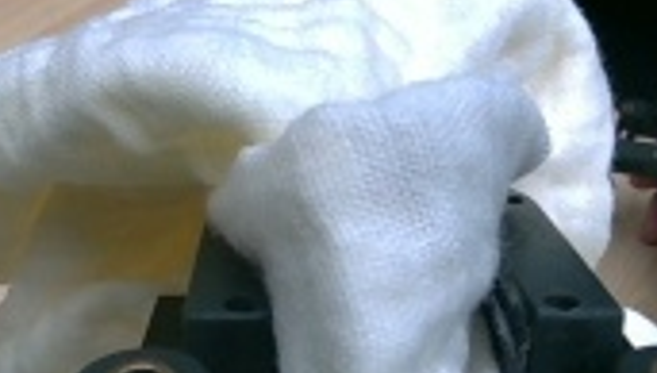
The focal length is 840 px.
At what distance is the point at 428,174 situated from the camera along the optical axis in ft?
0.267

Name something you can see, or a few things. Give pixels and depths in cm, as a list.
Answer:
- cloth (366, 301): 7.8 cm

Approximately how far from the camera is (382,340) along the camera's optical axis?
0.077m

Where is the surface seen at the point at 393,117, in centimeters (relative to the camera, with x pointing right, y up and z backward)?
(0.6, 0.6, -8.1)

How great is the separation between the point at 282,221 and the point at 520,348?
0.027 meters

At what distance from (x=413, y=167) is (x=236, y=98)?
22 millimetres

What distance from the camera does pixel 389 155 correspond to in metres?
0.080

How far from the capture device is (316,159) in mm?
80

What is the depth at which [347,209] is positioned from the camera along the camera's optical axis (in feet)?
0.260

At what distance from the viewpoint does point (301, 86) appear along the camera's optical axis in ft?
0.304

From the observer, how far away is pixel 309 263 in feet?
0.263

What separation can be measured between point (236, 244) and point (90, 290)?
0.046 metres

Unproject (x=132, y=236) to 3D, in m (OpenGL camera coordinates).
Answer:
(-0.030, -0.008, -0.125)

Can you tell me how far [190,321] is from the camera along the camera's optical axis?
8.0 centimetres
